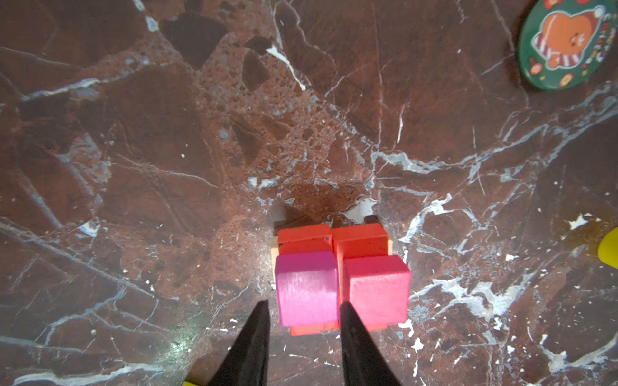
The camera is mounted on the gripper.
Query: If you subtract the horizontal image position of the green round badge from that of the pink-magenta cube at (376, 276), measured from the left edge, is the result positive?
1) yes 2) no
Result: 2) no
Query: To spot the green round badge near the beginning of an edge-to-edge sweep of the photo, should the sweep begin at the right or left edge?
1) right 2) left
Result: 1) right
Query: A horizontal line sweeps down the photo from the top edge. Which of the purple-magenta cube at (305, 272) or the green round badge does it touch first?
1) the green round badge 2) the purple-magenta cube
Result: 1) the green round badge
